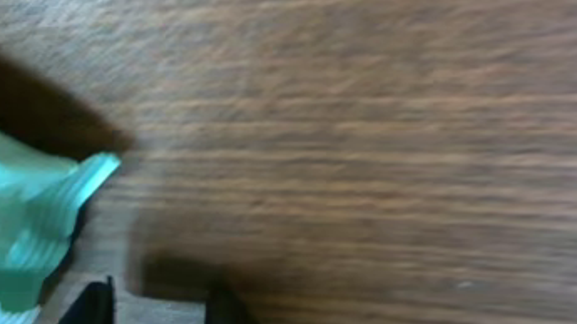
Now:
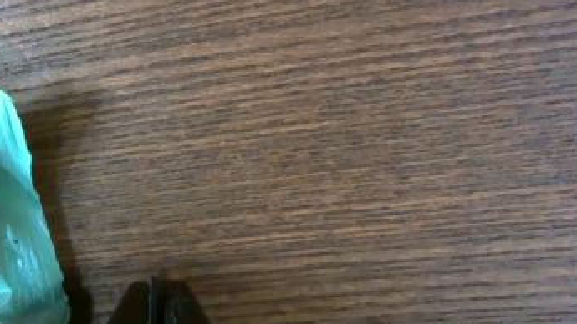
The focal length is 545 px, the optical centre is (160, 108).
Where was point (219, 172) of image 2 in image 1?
[211, 50]
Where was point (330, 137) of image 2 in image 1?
[341, 17]
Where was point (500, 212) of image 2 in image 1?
[539, 122]
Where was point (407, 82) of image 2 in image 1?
out of view
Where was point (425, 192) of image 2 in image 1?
[448, 91]
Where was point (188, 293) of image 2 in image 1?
on the gripper
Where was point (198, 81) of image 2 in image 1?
out of view
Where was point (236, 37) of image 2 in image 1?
out of view
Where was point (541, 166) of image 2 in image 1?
out of view
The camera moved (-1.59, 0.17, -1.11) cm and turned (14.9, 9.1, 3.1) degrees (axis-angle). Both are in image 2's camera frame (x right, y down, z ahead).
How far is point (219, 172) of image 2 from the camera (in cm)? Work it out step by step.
In image 1: (211, 50)
Lens distortion: small
Corrected for the turn = (211, 50) rotated by (-14.9, -9.1, -3.1) degrees = (124, 192)
Disparity in x = 124 - 219 = -95 px
Pixels from centre = 124 - 160 = -36 px
Depth = (focal length · move right - pixels from centre · move ahead) / disparity = (545 · (-1.59) - (-36) · (-1.11)) / (-95) = (-866.55 - 39.96) / (-95) = -906.51 / (-95) = 9.5 cm
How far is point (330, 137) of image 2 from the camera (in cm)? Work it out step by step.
In image 1: (341, 17)
Lens distortion: small
Corrected for the turn = (341, 17) rotated by (-14.9, -9.1, -3.1) degrees = (246, 154)
Disparity in x = 246 - 330 = -84 px
Pixels from centre = 246 - 160 = 86 px
Depth = (focal length · move right - pixels from centre · move ahead) / disparity = (545 · (-1.59) - 86 · (-1.11)) / (-84) = (-866.55 - (-95.46)) / (-84) = -771.09 / (-84) = 9.2 cm
